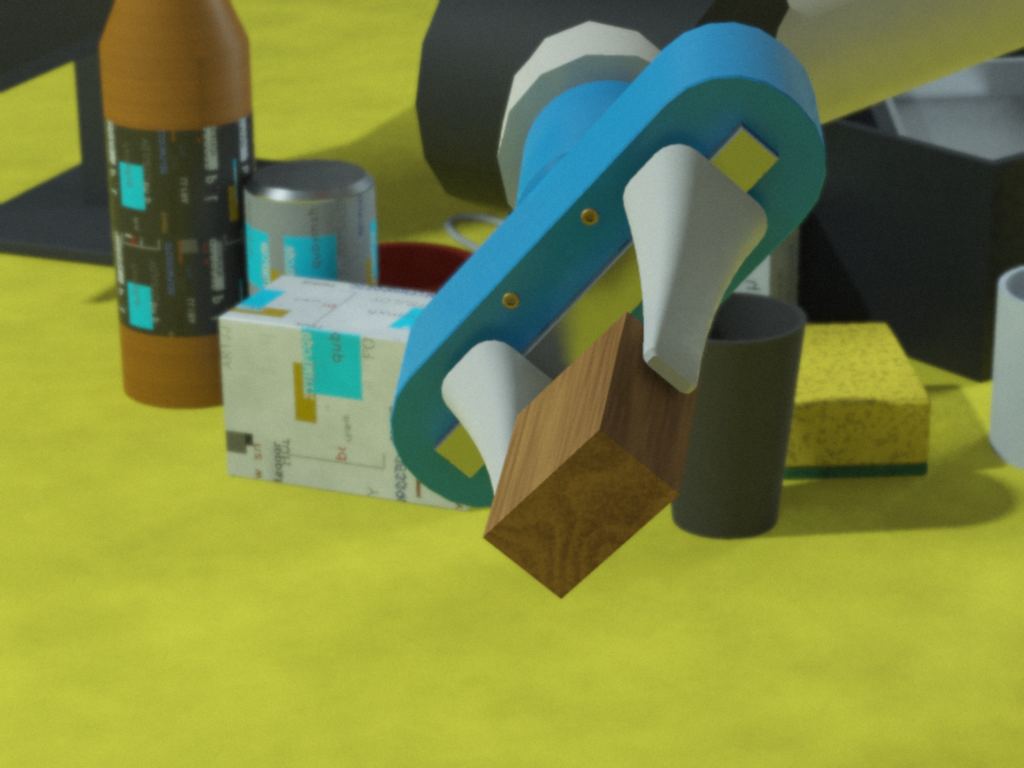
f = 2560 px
Input: Work out how much farther the sponge at pixel (857, 407) lies from the camera than point (645, 50) does.
1: 143.1 cm
2: 38.8 cm
3: 60.0 cm
4: 92.6 cm
Output: 2: 38.8 cm
Input: Work out how much farther point (935, 129) lies from the camera than the cup at pixel (742, 419) does.
1: 20.5 cm
2: 41.3 cm
3: 29.1 cm
Output: 2: 41.3 cm
Input: Work out how much farther point (399, 346) lies from the camera than the block at pixel (590, 461) does.
1: 35.0 cm
2: 58.4 cm
Output: 2: 58.4 cm
Input: Work out how much farther point (763, 345) lies from the camera than point (606, 193) does.
1: 72.2 cm
2: 41.5 cm
Output: 2: 41.5 cm
